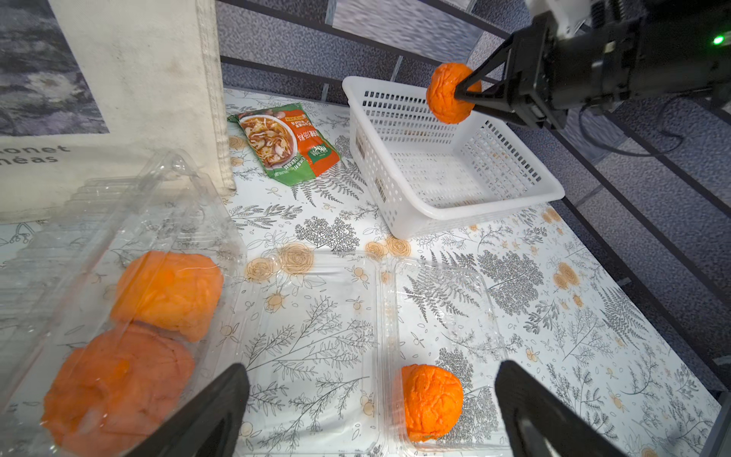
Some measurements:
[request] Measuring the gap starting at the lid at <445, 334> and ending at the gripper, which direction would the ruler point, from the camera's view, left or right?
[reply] Left
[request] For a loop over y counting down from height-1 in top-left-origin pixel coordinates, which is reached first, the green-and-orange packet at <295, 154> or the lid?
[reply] The lid
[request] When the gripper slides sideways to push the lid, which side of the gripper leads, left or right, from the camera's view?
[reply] Right
